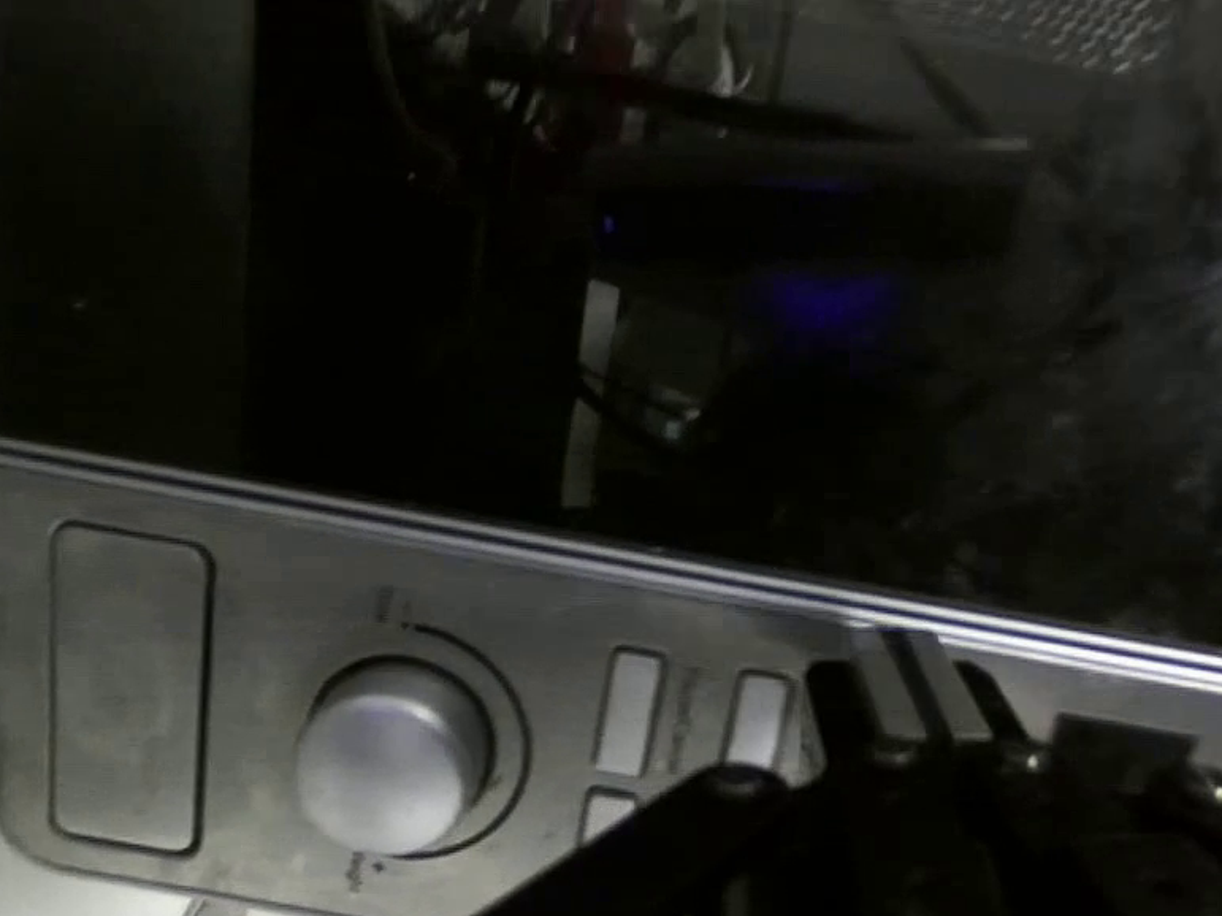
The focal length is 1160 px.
Q1. With the origin at the round knob at <398, 737> and x increasing to the right in the image, is the dark display at <920, 297>'s x coordinate positive or negative?
A1. positive

Q2. Which way should a wrist camera swing, left or right, to re-center its view from the round knob at <398, 737> to the dark display at <920, 297>?
A2. right

